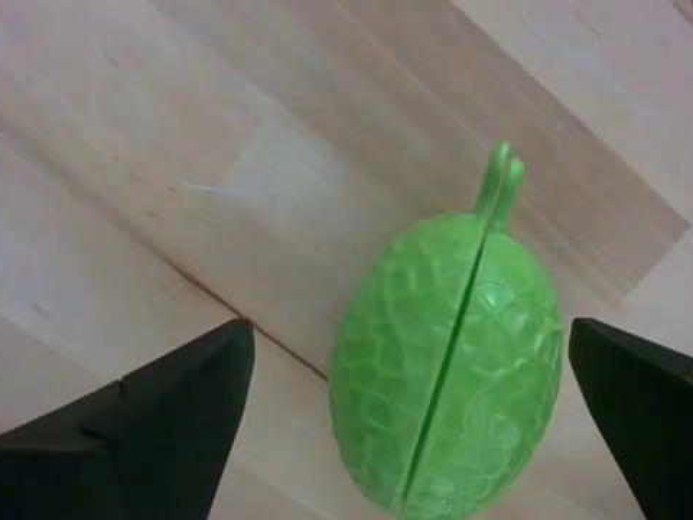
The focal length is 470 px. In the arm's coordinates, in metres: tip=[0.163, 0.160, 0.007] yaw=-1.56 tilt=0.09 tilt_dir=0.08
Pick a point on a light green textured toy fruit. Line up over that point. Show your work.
Light green textured toy fruit: pixel (446, 376)
Where the gripper would land: (426, 337)
Offset right in the image ≈ 0.002 m
Offset up in the image ≈ 0.002 m
Image right, in the arm's axes = (cos(yaw), sin(yaw)) = (cos(-1.56), sin(-1.56)) = (0.011, -1.000)
Image up, in the arm's axes = (-sin(yaw), cos(yaw)) = (1.000, 0.011)
Move = offset right × image right + offset up × image up = 0.002 × (0.011, -1.000) + 0.002 × (1.000, 0.011) = (0.002, -0.002) m
New position = tip + move = (0.163, 0.160) + (0.002, -0.002) = (0.165, 0.158) m
Length of the move = √(0.002² + (-0.002)²) = 0.003 m
Lined up before the move (within 0.02 m)? 0.003 < 0.02, so yes
